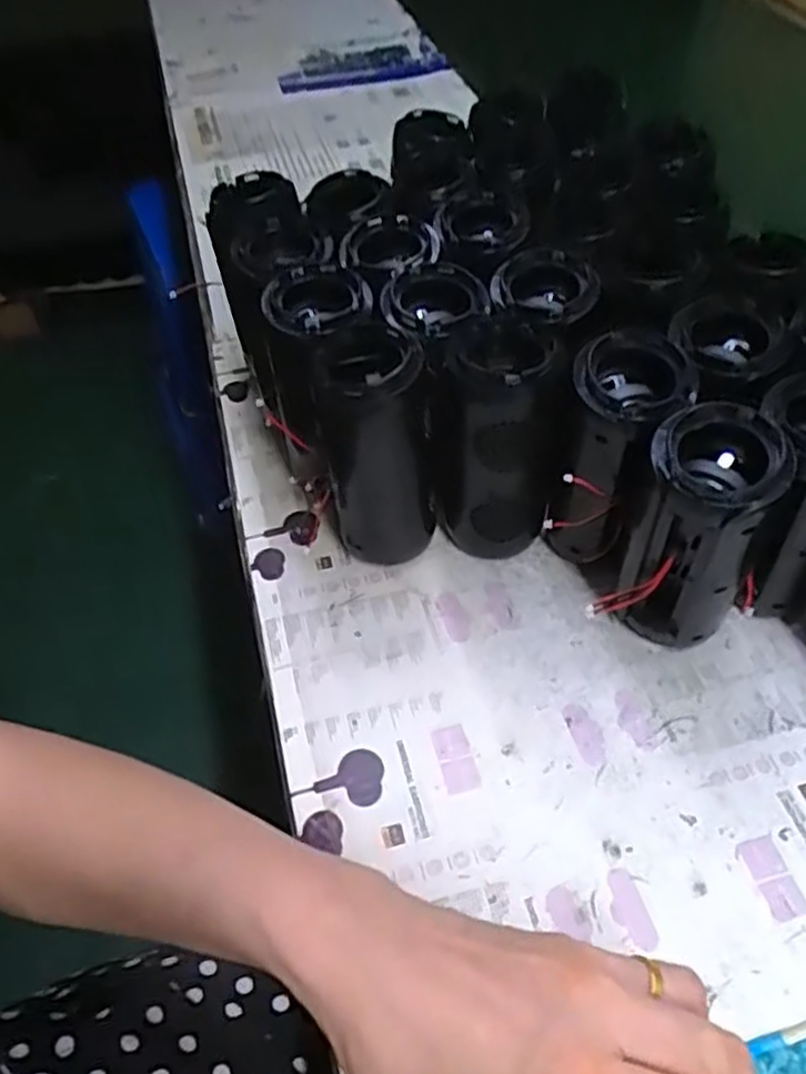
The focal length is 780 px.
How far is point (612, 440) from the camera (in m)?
0.410
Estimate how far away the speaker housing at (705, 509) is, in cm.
40.3
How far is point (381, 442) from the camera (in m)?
0.428
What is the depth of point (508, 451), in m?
0.416
